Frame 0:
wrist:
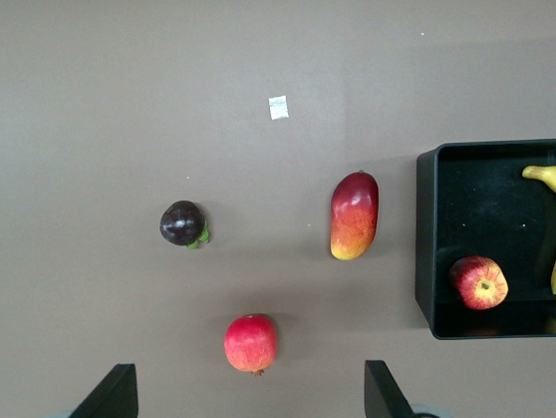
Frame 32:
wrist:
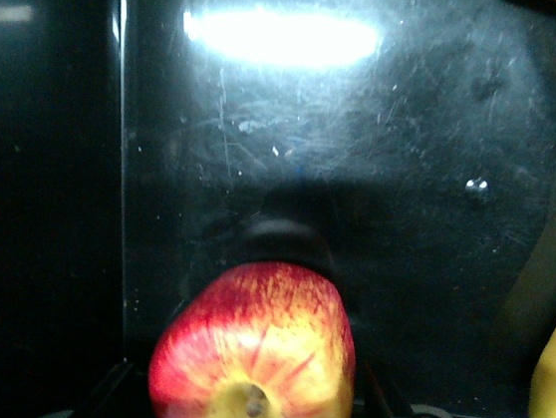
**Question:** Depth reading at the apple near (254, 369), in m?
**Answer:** 0.112 m

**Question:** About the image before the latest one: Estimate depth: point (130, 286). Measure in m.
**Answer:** 0.584 m

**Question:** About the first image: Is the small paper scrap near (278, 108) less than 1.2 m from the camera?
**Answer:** yes

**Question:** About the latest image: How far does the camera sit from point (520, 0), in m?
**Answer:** 0.140 m

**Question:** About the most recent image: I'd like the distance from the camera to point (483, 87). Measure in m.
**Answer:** 0.148 m

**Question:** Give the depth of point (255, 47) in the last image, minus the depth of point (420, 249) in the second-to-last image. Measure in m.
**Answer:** -0.375 m

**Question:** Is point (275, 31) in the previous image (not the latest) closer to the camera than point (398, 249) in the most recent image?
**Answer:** no

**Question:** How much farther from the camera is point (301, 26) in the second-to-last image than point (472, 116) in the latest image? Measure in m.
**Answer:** 0.380 m

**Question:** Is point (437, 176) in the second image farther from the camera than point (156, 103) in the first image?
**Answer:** no

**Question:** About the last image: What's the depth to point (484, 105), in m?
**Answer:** 0.149 m

